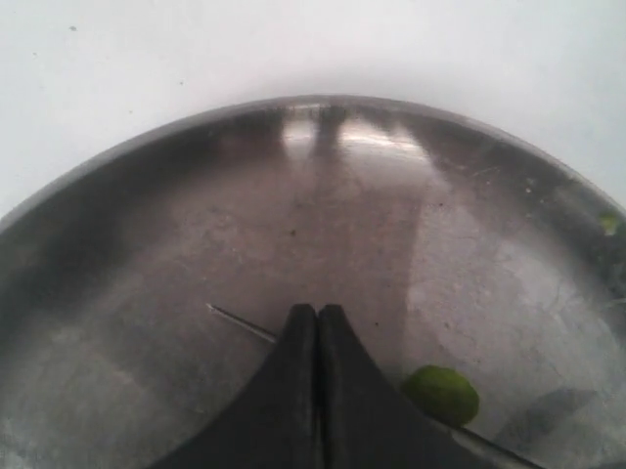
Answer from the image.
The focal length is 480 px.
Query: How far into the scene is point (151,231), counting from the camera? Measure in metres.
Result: 0.152
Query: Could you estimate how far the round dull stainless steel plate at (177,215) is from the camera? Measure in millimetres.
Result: 154
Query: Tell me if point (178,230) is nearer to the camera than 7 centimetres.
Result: No.
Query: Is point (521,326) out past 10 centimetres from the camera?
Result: Yes.
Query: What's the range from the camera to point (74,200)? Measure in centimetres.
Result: 14.7
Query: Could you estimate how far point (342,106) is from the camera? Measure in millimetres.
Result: 164
